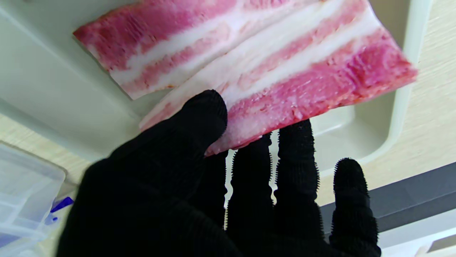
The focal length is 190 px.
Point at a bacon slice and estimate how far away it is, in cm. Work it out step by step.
Pixel: (289, 56)
Edges: (255, 35), (288, 124)
Apparent size = sqrt((288 - 255)^2 + (124 - 35)^2) = 95 px
Actual size ≈ 5.6 cm
Distance from the camera = focal length * actual size / apparent size = 190 * 5.6 / 95 = 11.2 cm
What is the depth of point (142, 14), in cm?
11.5
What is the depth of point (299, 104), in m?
0.11
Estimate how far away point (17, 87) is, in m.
0.11
